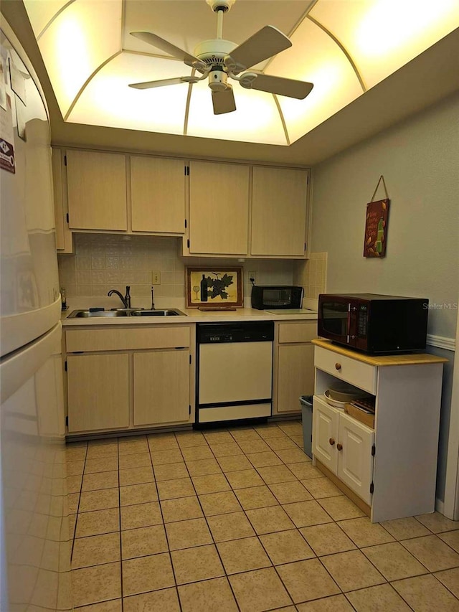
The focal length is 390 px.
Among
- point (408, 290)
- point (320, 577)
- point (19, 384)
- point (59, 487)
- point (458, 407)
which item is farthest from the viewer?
point (408, 290)

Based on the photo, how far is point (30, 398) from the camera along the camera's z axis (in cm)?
64

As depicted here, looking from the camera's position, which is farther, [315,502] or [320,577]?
[315,502]

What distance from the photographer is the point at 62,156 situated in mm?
3018

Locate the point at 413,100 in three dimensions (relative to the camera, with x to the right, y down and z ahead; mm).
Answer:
(1037, -1157, 2186)

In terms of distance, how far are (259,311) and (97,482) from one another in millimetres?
1922

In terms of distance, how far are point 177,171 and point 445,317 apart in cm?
233

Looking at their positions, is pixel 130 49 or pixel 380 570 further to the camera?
pixel 130 49

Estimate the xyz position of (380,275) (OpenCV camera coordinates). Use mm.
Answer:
(1038, -207, 2664)

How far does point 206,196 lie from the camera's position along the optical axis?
11.1ft

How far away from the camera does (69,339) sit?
9.34 feet

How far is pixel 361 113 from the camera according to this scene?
2.39 m

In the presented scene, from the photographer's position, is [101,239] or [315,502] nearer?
[315,502]

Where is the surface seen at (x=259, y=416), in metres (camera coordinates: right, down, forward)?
(0.26, 0.95, 3.34)

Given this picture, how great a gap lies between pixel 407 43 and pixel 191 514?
8.68ft

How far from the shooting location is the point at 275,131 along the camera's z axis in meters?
3.10

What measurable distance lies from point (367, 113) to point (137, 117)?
1581 mm

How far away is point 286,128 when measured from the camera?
3.08 meters

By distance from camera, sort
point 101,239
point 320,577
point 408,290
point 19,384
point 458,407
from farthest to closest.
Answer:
point 101,239
point 408,290
point 458,407
point 320,577
point 19,384

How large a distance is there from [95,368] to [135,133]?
5.74 ft

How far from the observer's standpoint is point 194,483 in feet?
7.96

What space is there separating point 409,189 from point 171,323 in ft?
6.24

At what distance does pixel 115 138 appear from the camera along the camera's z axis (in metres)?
2.91
